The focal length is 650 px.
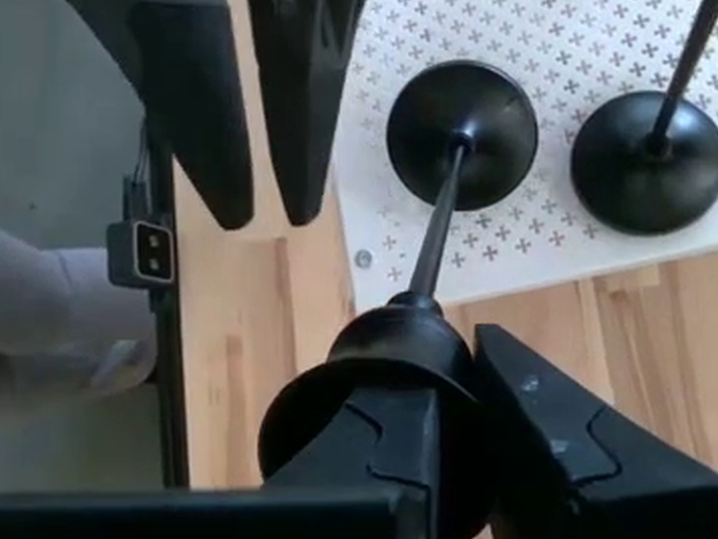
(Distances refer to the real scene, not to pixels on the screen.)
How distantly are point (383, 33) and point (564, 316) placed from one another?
0.754 feet

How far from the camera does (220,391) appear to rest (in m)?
0.513

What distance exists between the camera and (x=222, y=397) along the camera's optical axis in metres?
0.512

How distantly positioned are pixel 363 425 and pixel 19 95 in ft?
6.337

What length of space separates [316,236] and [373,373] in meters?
0.427

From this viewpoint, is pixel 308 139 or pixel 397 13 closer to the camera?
pixel 308 139

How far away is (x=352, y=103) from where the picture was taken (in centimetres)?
34.5

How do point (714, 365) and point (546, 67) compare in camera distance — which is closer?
point (546, 67)

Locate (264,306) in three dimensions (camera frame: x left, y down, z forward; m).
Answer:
(0.072, 0.028, 0.513)

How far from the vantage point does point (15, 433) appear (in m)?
1.593

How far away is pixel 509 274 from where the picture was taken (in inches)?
12.20

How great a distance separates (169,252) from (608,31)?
363mm

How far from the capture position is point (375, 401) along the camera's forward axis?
7.7 centimetres

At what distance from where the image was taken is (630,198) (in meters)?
0.283

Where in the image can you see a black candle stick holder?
[463,131]

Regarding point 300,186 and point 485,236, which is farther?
point 485,236

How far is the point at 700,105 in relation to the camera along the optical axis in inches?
11.59

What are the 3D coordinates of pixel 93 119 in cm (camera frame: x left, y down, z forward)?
(65.8, -37.4, 164.5)
